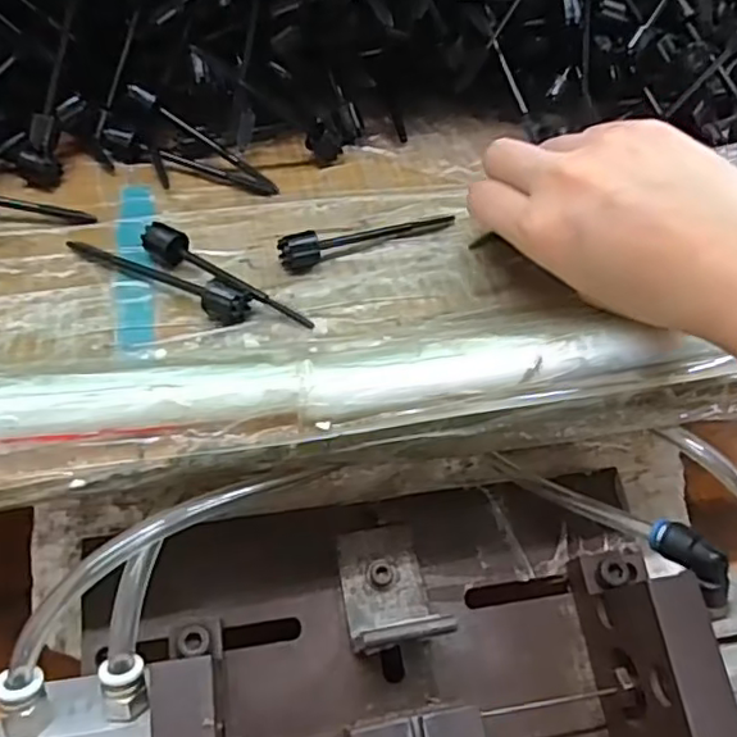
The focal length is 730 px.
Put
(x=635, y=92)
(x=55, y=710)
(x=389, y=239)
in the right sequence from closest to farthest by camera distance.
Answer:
(x=55, y=710)
(x=389, y=239)
(x=635, y=92)

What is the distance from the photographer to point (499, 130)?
40.0 centimetres

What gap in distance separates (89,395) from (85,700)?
102 millimetres

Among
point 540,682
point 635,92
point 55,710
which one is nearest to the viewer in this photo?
point 55,710

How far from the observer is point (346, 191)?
36.2 cm

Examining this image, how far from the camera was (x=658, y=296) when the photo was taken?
25.9cm

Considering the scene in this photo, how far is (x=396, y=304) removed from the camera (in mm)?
313

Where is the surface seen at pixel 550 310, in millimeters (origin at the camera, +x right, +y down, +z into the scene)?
(75, -24, 301)

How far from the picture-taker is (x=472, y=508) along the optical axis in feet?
1.11

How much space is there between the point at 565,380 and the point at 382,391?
7.2cm

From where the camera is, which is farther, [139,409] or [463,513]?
[463,513]

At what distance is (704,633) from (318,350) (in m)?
0.17

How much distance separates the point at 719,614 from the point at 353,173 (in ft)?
0.84

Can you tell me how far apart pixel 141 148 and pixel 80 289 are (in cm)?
9.2

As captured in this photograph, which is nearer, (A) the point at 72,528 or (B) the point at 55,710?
(B) the point at 55,710

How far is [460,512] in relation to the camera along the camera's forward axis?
0.34m

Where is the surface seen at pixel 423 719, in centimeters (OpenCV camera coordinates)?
(2.1, 13.1, 27.3)

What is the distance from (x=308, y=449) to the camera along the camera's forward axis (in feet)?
0.86

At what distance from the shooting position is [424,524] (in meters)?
0.33

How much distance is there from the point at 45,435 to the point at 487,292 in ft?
0.61

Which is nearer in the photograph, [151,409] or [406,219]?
[151,409]

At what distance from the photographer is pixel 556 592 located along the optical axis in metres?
0.33

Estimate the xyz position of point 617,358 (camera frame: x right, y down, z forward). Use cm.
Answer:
(9.7, -0.4, 28.3)
